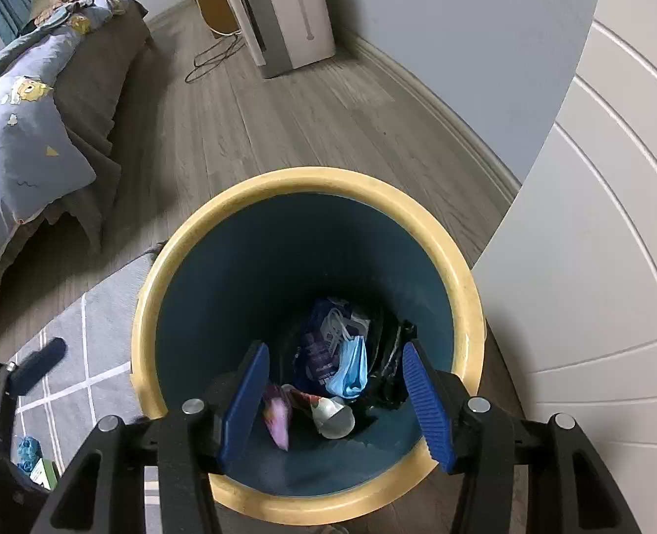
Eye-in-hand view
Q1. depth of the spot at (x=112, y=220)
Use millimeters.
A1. 654 millimeters

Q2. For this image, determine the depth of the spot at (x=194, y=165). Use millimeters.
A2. 656 millimeters

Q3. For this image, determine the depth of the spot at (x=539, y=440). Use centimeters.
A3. 5.9 centimeters

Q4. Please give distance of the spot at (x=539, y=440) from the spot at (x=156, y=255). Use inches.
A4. 12.9 inches

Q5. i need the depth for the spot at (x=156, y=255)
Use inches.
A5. 10.9 inches

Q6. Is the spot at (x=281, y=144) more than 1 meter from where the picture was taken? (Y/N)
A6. N

